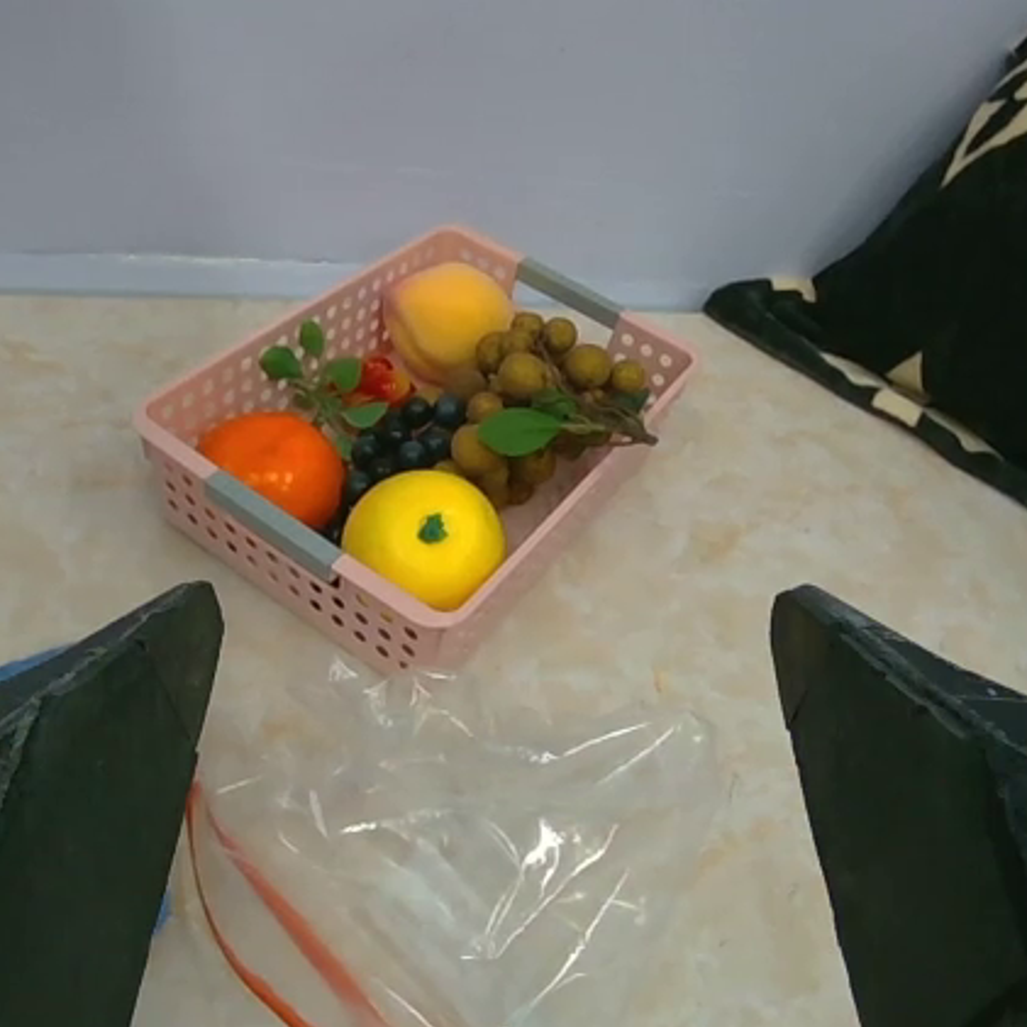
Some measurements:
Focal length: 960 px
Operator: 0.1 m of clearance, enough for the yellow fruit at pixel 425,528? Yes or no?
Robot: yes
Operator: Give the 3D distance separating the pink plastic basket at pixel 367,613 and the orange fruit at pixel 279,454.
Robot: 0.105 m
